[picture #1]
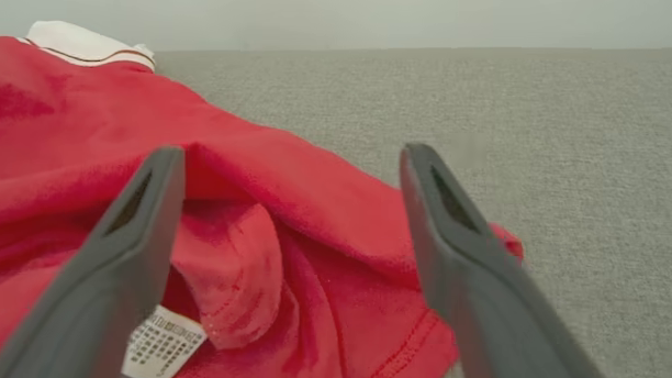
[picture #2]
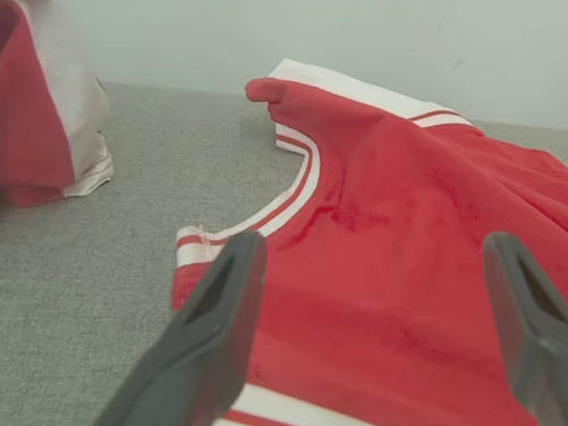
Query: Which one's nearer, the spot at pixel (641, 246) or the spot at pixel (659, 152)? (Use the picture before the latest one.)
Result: The nearer to the camera, of the spot at pixel (641, 246) and the spot at pixel (659, 152), is the spot at pixel (641, 246).
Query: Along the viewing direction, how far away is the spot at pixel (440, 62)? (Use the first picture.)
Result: The spot at pixel (440, 62) appears at a camera distance of 38.2 cm.
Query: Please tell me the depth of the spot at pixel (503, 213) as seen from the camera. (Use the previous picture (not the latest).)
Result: The spot at pixel (503, 213) sits 24.8 cm from the camera.
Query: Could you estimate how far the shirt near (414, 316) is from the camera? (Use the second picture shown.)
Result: The shirt near (414, 316) lies at roughly 21.5 cm from the camera.
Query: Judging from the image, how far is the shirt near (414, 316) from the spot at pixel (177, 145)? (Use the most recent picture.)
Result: The 3D distance between the shirt near (414, 316) and the spot at pixel (177, 145) comes to 18.6 cm.
